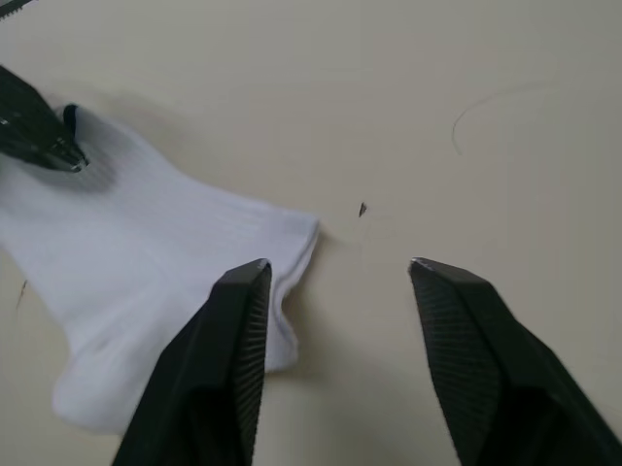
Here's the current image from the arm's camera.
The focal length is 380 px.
the spot at pixel (116, 237) or the cuff near (293, 243) farther away = The spot at pixel (116, 237)
the spot at pixel (17, 113) or the spot at pixel (349, 246) farther away = The spot at pixel (17, 113)
the spot at pixel (282, 288) or the spot at pixel (198, 191) farther away = The spot at pixel (198, 191)
